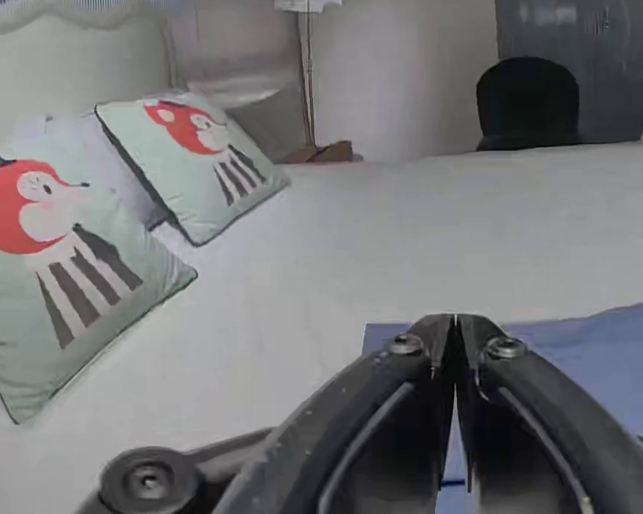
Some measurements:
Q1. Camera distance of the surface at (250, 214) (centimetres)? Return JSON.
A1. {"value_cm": 102.1}

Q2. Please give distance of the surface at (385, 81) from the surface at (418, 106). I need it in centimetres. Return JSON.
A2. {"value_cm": 28.1}

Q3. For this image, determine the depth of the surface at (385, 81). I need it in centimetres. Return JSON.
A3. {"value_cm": 254.4}

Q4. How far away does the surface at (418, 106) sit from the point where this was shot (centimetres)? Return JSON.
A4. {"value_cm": 255.9}

